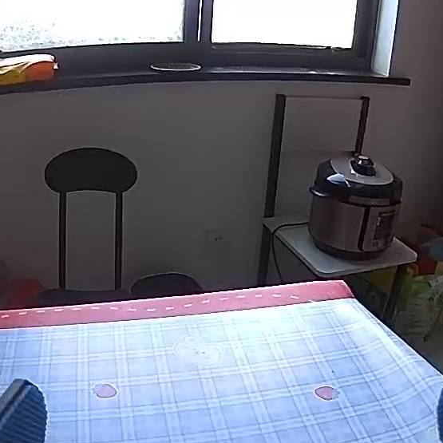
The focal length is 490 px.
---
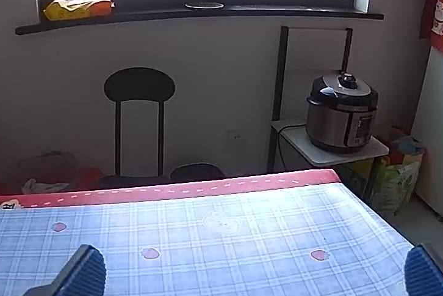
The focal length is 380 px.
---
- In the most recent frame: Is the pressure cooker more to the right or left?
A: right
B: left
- A
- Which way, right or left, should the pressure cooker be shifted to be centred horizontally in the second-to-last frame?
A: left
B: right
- A
